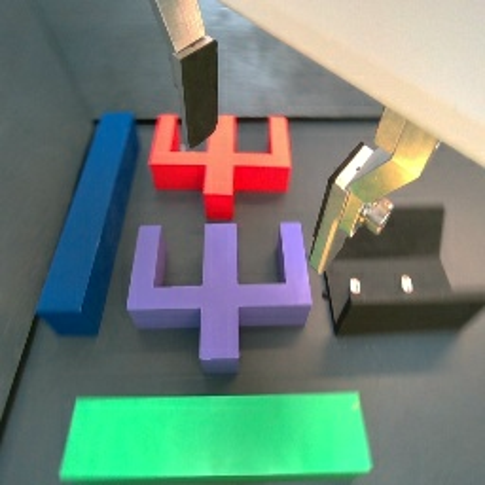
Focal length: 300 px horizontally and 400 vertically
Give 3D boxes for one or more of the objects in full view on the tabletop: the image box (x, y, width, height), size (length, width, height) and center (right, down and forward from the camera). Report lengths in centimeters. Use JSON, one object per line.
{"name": "blue rectangular block", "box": [38, 114, 100, 221], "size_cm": [19.5, 4.2, 3.8], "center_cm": [-14.7, -2.3, 30.5]}
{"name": "purple trident-shaped block", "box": [127, 224, 186, 149], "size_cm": [15.4, 10.0, 3.0], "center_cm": [-2.0, 3.7, 26.8]}

